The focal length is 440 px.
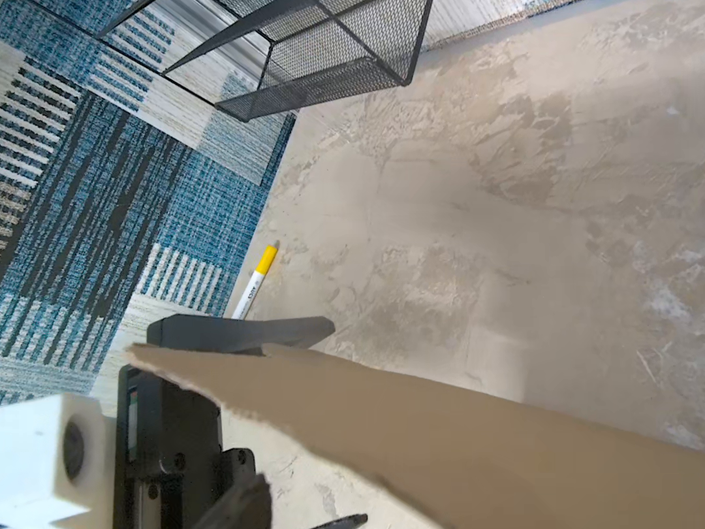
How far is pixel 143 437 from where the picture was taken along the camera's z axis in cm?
22.0

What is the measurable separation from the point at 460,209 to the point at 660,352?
8.03 inches

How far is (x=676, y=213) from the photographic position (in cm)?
25.7

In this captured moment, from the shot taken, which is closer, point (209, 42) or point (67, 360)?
point (209, 42)

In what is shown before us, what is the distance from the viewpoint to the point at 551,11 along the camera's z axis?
40.0 cm

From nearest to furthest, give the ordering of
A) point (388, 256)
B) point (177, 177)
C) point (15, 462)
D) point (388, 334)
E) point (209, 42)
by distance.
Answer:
point (15, 462) → point (388, 334) → point (388, 256) → point (209, 42) → point (177, 177)

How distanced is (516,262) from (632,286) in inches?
3.54

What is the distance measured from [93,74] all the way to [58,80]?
0.038 m

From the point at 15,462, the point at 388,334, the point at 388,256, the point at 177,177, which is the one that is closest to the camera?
the point at 15,462

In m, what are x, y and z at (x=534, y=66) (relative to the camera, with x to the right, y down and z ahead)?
(0.172, -0.174, 0.388)

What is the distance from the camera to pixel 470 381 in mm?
334

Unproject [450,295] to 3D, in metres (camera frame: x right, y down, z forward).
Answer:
(0.087, 0.025, 0.376)

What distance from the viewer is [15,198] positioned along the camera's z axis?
594 mm

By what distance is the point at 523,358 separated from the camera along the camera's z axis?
1.004 feet

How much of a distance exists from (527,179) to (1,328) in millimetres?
621

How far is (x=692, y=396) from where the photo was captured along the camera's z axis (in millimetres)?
222

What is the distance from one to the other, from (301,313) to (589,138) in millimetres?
353

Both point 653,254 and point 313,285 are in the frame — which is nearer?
point 653,254

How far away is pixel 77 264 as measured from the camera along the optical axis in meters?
0.635

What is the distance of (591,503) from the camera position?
7.8 centimetres

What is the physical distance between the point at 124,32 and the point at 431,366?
590 mm

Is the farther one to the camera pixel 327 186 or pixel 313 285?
pixel 327 186

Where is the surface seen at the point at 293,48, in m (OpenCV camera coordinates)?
(-0.072, -0.267, 0.597)
